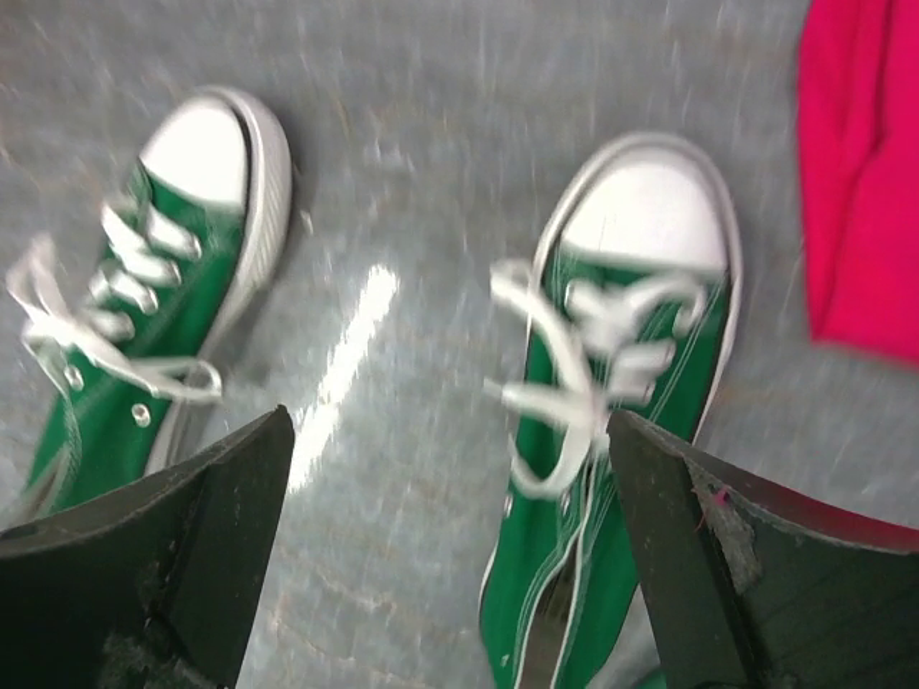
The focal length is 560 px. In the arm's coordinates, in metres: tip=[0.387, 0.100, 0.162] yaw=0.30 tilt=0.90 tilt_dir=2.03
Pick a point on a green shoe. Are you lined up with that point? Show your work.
Green shoe: at (626, 300)
Spot straight below the gripper: (499, 396)
Error right in the image ~ 0.056 m
Error up in the image ~ 0.041 m
Image right, in the arm's axes = (cos(yaw), sin(yaw)) = (cos(0.30), sin(0.30)) = (0.955, 0.296)
Image up, in the arm's axes = (-sin(yaw), cos(yaw)) = (-0.296, 0.955)
Move = error right * image right + error up * image up = 0.056 * (0.955, 0.296) + 0.041 * (-0.296, 0.955) = (0.041, 0.056) m
New position = tip + move = (0.387, 0.100) + (0.041, 0.056) = (0.428, 0.156) m
Distance to move = sqrt(0.041**2 + 0.056**2) = 0.069 m
Lined up (within 0.02 m)? 0.069 >= 0.02, so no
